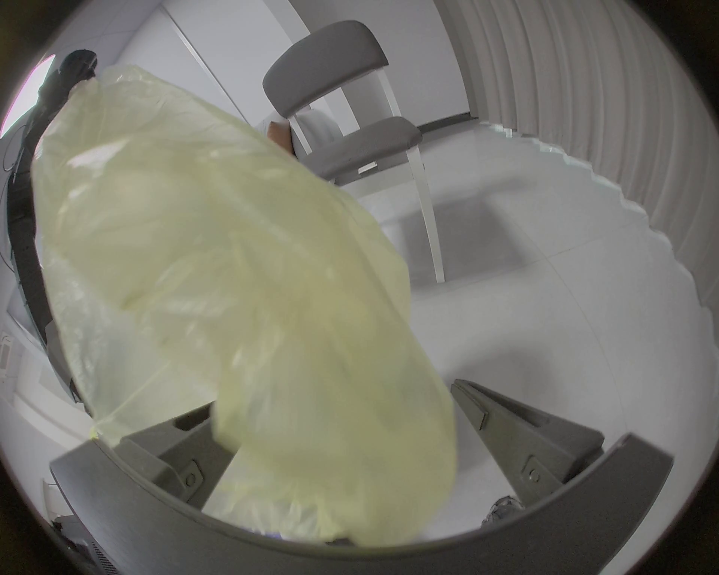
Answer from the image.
Question: From where this photo was taken, how far away is the spot at (440, 363)? I need it in cm. Answer in a sentence.
Answer: That's 45.9 centimeters.

Question: How far apart, point to point, are the spot at (447, 172) and the spot at (377, 176)? I need it in cm. Tell me briefly.
Answer: Looks like 88.7 centimeters.

Question: In this photo, does the spot at (415, 282) lie less than 30 centimeters from the point the shot was taken from? (Y/N)
Answer: N.

